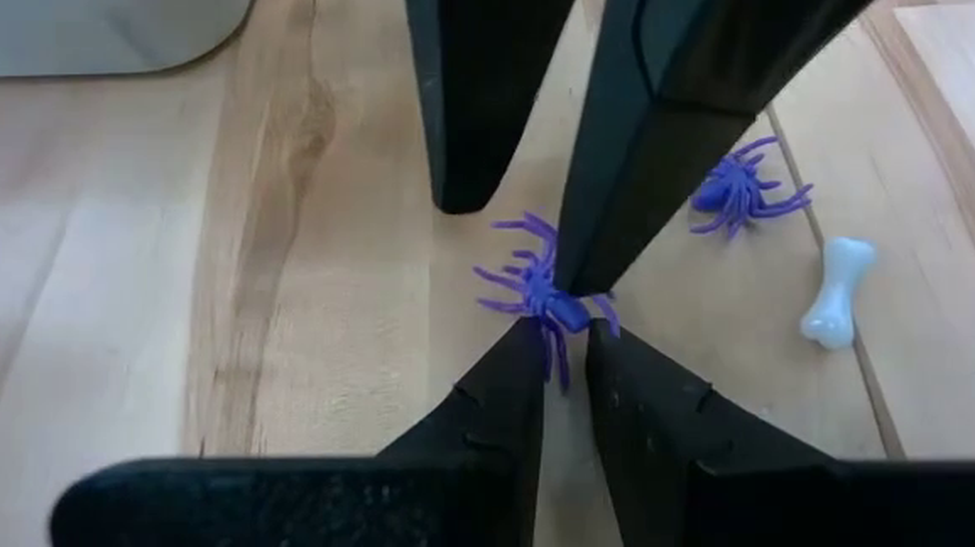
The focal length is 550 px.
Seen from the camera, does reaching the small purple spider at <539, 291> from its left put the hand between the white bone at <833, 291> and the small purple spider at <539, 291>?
no

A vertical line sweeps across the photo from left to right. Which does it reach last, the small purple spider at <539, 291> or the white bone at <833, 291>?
the white bone

